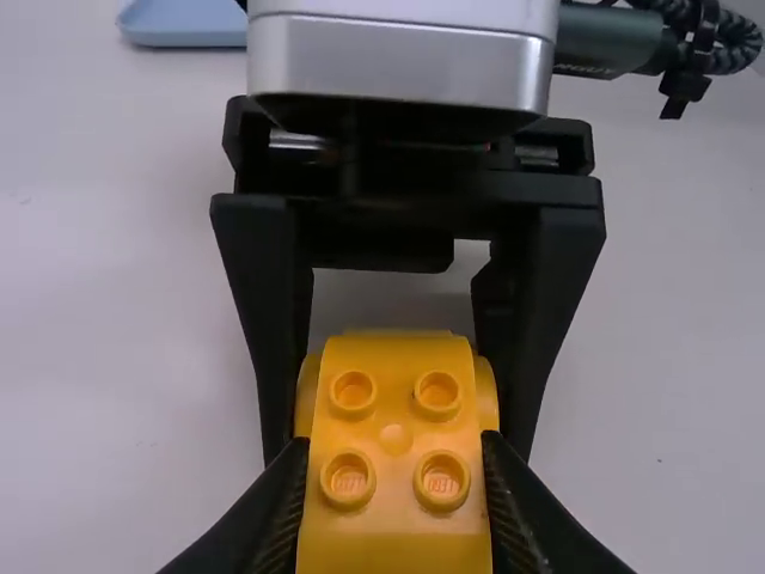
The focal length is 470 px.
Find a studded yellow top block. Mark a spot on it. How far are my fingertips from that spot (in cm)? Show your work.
Where the fingertips would meet: pixel (395, 461), depth ~ 9.5 cm
Studded yellow top block: pixel (395, 531), depth ~ 7.7 cm
Ahead = object depth - fingertip depth = 7.7 - 9.5 = -1.8 cm
Right of the fingertips ~ 0.0 cm
Down from the fingertips ~ 0.6 cm
Distance = sqrt(ahead**2 + right**2 + down**2) = sqrt((-1.8)**2 + 0.0**2 + 0.6**2) = 1.9 cm
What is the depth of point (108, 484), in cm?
14.0
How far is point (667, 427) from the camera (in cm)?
15.8
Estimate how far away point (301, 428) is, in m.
0.10
